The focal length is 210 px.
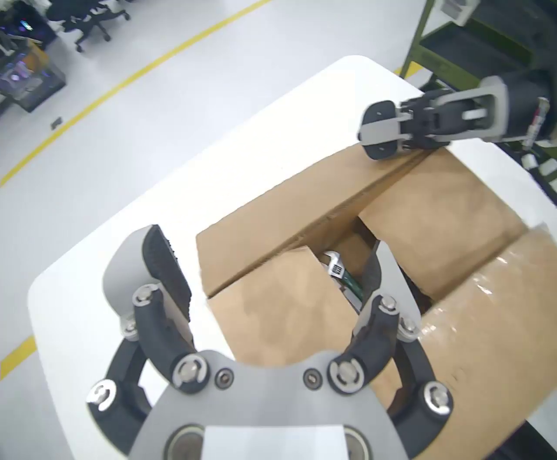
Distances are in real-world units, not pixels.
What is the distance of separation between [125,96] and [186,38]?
0.776 meters

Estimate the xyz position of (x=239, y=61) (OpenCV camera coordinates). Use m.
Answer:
(-0.240, -1.310, 1.528)

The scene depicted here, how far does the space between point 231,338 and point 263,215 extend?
13.8 centimetres

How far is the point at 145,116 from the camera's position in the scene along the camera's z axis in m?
1.484

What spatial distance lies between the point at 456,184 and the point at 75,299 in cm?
66.6

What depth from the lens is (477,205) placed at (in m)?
0.203

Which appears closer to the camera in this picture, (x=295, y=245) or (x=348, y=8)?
(x=295, y=245)

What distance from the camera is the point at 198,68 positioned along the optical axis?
157.4cm

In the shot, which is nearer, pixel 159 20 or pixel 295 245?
pixel 295 245

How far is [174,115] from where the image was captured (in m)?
1.439

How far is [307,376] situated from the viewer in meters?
0.060

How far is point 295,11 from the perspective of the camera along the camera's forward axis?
5.402 ft

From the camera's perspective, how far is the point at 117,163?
1371 mm

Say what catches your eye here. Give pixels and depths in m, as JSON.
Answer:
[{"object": "wrench", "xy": [337, 270], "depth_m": 0.344}]

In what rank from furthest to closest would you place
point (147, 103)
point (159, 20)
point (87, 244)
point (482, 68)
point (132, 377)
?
point (159, 20) > point (147, 103) > point (482, 68) > point (87, 244) > point (132, 377)

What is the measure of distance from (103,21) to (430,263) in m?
3.798

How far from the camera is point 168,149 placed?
52.79 inches

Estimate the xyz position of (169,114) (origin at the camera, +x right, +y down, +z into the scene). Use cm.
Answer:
(-72.5, -85.0, 145.0)
